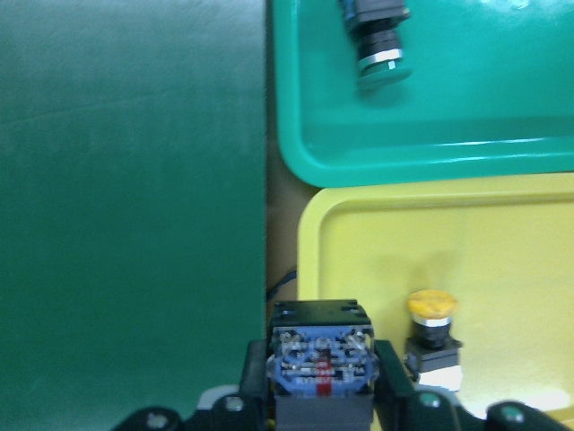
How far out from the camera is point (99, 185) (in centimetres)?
22.4

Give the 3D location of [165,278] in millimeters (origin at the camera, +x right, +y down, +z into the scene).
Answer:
(-73, 38, 240)

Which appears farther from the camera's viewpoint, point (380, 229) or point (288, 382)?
point (380, 229)

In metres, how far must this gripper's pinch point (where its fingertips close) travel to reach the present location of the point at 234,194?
0.114

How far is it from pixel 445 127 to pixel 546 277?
0.164 metres

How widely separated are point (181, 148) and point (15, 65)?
0.089m

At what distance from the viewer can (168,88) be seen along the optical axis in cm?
22.1

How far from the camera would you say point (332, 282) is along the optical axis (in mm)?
327

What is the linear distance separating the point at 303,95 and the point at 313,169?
0.054 metres

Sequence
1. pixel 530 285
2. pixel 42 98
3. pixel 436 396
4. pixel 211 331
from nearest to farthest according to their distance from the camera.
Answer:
pixel 436 396 → pixel 42 98 → pixel 211 331 → pixel 530 285

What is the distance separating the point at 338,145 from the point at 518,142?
0.499ft

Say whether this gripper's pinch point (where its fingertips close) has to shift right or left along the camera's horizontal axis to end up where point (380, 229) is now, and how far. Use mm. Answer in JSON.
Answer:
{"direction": "right", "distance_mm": 58}

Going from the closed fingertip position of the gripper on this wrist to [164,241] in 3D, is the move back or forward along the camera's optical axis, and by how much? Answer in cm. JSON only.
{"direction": "forward", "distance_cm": 7.7}

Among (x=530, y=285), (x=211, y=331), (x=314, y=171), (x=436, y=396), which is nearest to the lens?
(x=436, y=396)

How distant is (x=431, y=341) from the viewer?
1.066 ft

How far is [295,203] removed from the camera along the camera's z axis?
307 mm

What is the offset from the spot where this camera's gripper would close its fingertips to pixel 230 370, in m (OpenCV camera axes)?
(-0.049, 0.037, 0.095)

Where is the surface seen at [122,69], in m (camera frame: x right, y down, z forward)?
(-0.088, -0.074, 0.215)

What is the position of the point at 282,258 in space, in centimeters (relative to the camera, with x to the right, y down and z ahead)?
(-0.7, 3.4, 31.0)

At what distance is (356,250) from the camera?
1.068 feet

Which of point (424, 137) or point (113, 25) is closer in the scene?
point (113, 25)

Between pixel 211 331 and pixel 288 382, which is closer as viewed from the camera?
pixel 288 382

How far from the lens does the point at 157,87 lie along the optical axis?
0.721ft

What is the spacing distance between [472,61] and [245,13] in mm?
190

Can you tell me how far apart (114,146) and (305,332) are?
152mm

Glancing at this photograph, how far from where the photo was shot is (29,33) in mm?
203

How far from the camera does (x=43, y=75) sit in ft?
0.682
